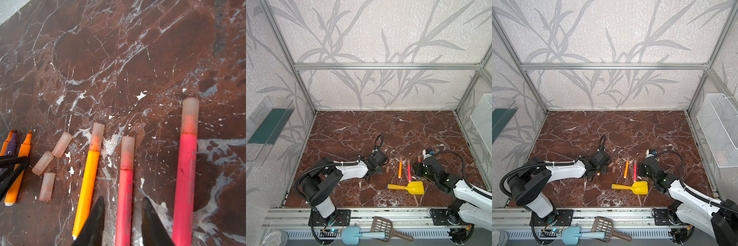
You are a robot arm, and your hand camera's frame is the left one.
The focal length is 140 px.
Prompt: Looking at the image, is the outer pink pen at (x=186, y=170) situated on the gripper's left or right?
Response: right

Prompt: fingertips—the capped orange pen at (x=87, y=180) distance? Roughly is fine. Write numbers in words.
Response: nine centimetres

Prompt: What's the remaining forward stroke to the bare orange pen at (x=14, y=190)? Roughly is fine. Write numbers in words.
Response: eleven centimetres

Prompt: What's the distance from the claw tips to the loose pen caps at (x=42, y=163)? Roughly is fine. Write numbers in words.
Response: eighteen centimetres

Prompt: fingertips to the outer pink pen at (x=186, y=170), forward component along the approach axis only? Roughly is fine. Write numbers in words.
Response: three centimetres

Prompt: left or right of the jaws: the bare orange pen at (x=14, y=190)
Response: left

